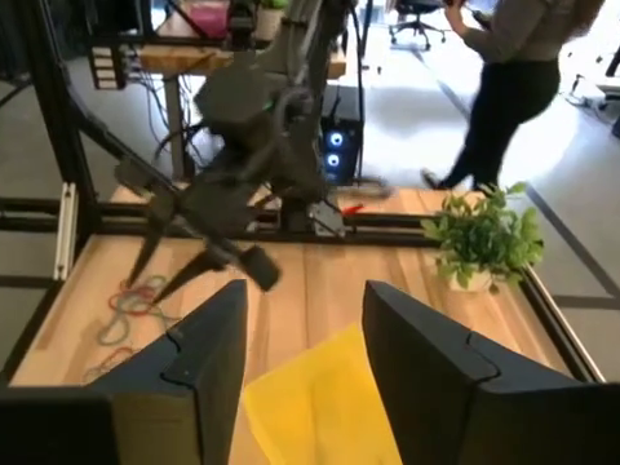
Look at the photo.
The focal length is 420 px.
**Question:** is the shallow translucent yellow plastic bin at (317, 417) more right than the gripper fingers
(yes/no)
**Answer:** Yes.

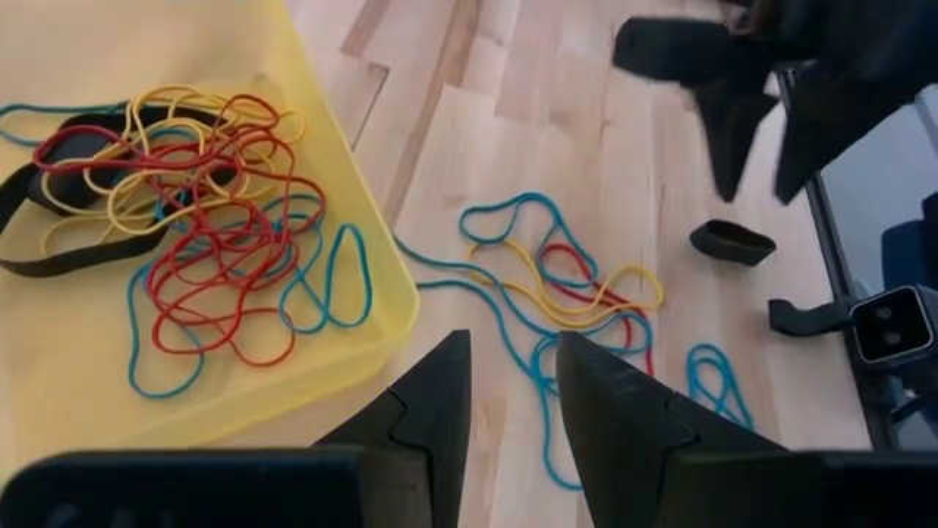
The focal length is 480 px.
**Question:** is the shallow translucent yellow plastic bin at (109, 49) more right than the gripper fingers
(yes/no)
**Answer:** No.

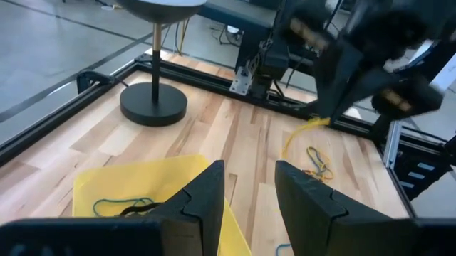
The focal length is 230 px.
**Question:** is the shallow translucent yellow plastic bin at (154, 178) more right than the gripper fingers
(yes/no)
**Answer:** No.

